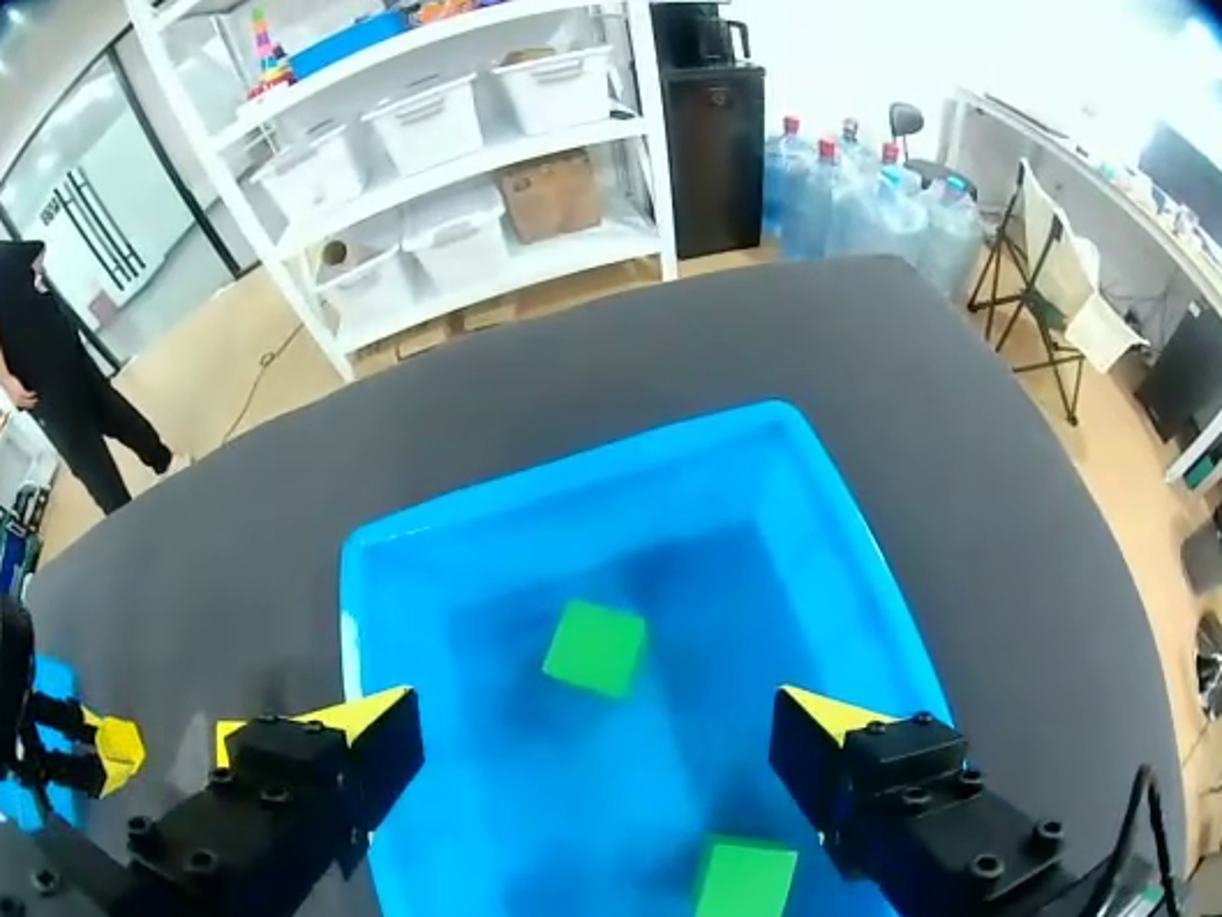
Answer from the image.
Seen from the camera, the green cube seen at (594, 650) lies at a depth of 166 mm.
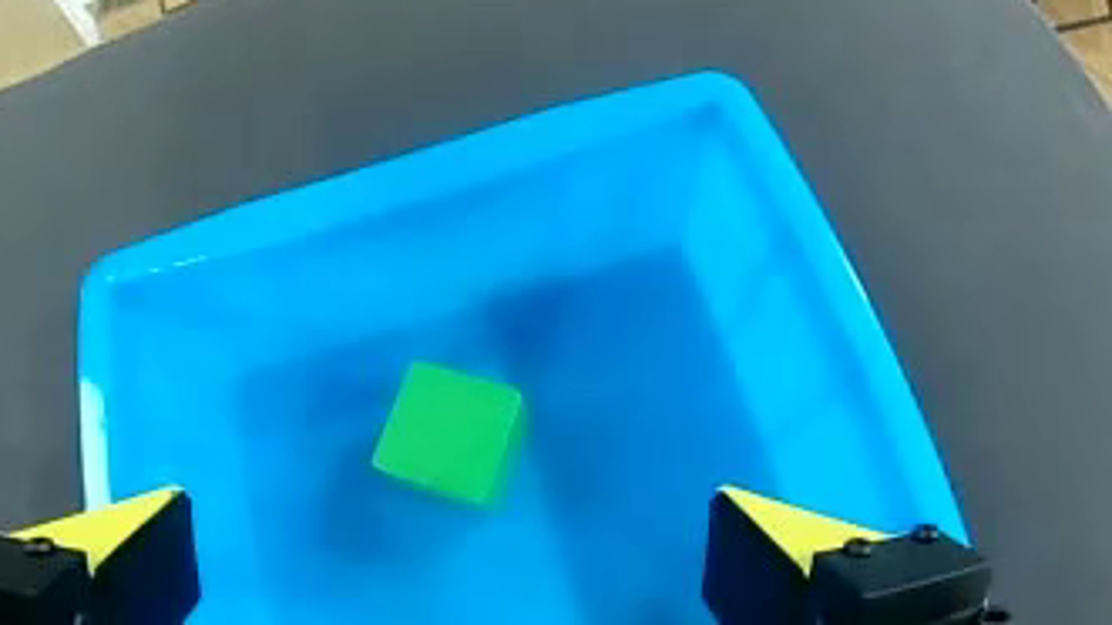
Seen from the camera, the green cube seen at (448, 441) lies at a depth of 165 mm.
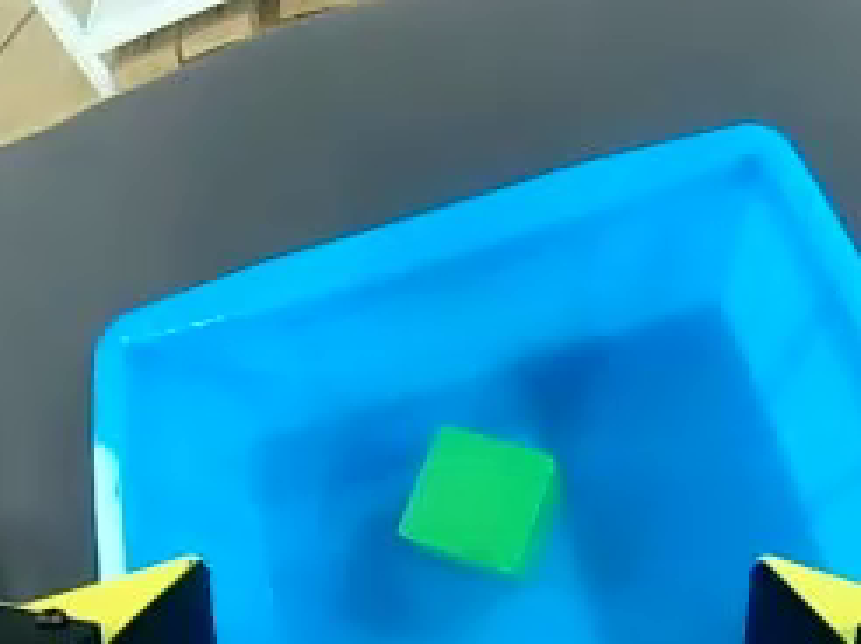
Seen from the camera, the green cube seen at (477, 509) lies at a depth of 165 mm.
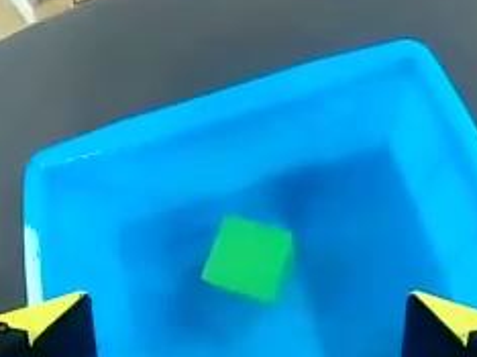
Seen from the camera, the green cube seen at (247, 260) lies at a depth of 166 mm.
